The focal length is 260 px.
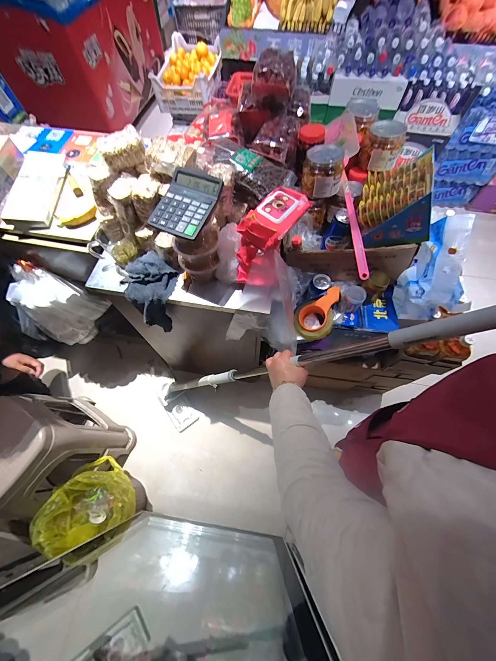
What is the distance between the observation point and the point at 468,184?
166.7cm

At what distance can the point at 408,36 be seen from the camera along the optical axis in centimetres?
116.3

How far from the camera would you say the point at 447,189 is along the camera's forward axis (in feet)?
5.67

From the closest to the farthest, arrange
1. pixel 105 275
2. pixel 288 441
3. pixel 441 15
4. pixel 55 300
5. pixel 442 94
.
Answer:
1. pixel 288 441
2. pixel 105 275
3. pixel 55 300
4. pixel 441 15
5. pixel 442 94

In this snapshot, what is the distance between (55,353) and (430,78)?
7.666 ft

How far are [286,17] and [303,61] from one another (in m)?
0.27

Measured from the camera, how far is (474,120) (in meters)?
1.38

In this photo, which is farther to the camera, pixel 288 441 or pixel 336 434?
pixel 336 434

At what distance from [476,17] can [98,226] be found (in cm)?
181.1

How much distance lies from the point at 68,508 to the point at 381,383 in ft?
4.37

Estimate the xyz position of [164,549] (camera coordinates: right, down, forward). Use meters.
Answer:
(-0.322, 0.843, 0.982)

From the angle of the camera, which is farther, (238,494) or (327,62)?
(327,62)

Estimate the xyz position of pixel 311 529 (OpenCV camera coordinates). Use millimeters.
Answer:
(67, 211, 271)

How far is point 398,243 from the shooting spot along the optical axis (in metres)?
0.69

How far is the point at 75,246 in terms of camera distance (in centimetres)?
70.2

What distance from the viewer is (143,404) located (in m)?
1.29

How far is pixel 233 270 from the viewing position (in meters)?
0.64

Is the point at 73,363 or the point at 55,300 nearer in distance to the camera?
the point at 55,300

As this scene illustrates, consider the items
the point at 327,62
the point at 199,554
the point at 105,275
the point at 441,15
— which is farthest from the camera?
the point at 327,62

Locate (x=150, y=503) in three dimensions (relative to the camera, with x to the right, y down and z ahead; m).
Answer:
(-0.423, 0.747, 1.102)

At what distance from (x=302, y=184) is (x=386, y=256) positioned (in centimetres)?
32.1

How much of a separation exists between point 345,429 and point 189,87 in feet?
7.24

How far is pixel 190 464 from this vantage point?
118.5cm
